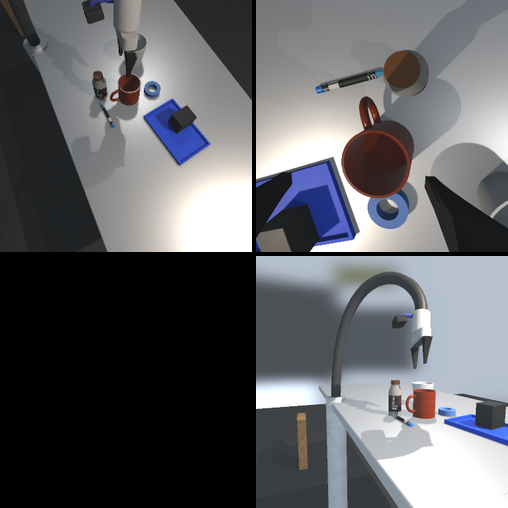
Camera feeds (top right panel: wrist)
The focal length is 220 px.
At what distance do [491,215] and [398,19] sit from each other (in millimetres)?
250

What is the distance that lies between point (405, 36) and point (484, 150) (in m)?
0.18

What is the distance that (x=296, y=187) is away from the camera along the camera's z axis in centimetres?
35.2

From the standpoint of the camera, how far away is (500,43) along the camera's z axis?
0.891 feet

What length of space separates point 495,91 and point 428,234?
21.9 cm

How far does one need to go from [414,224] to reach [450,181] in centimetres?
8.4

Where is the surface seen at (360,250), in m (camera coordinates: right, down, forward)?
(-0.034, 0.199, 0.349)

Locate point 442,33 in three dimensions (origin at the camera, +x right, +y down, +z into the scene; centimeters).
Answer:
(7.6, -11.8, 28.2)

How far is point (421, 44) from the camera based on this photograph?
288 millimetres

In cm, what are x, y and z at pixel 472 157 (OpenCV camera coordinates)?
(11.9, 4.2, 29.7)

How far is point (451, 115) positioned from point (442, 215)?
0.20 metres

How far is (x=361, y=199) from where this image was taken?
0.34 metres

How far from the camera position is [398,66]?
0.18 m

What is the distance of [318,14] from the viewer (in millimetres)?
308

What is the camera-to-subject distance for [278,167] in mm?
357

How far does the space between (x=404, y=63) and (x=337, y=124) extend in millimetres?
177

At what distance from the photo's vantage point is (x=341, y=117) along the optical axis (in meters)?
0.32

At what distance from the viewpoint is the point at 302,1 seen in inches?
12.18
